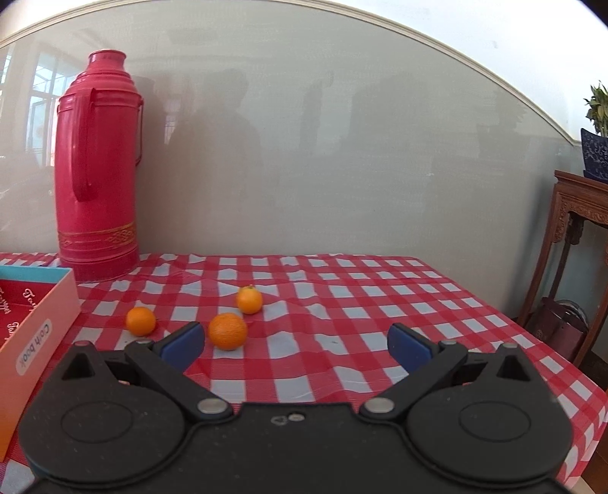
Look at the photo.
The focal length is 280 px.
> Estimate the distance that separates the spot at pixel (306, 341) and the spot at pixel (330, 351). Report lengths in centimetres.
2.7 cm
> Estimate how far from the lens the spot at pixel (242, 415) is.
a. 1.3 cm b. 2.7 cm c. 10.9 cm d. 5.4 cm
d
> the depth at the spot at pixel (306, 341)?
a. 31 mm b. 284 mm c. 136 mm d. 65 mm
b
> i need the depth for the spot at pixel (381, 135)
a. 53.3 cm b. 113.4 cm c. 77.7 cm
a
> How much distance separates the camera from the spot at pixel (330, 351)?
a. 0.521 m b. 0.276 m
b
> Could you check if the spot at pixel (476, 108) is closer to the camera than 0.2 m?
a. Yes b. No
b
